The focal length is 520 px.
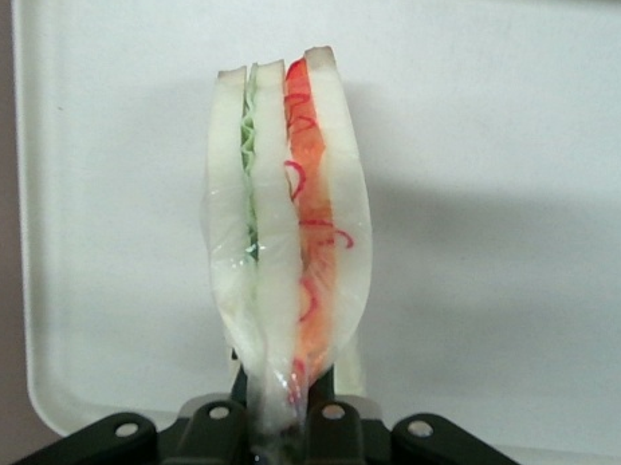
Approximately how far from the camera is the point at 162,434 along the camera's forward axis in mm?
121

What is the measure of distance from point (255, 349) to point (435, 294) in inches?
6.56

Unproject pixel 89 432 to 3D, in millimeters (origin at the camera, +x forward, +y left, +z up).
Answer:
(114, 47, -42)

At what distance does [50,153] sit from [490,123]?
22.4cm

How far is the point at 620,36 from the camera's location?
0.24m

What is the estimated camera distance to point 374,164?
26.1 centimetres

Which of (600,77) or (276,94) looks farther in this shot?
(600,77)

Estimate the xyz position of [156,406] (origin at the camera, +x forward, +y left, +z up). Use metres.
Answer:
(0.308, 0.089, -0.100)

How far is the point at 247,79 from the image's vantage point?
0.17 meters

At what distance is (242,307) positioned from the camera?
0.14 meters

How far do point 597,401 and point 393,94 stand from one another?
0.21m

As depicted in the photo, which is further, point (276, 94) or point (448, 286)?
point (448, 286)

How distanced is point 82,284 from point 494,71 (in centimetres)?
24.3

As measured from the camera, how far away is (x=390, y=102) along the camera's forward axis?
0.827 feet

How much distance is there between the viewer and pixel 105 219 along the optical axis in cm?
27.8

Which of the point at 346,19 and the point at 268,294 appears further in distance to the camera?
the point at 346,19

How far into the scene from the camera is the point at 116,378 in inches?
12.00

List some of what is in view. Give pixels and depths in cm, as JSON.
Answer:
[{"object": "sandwich", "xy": [287, 239], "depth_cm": 13.7}, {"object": "cream-white tray", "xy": [542, 212], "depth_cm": 26.3}]
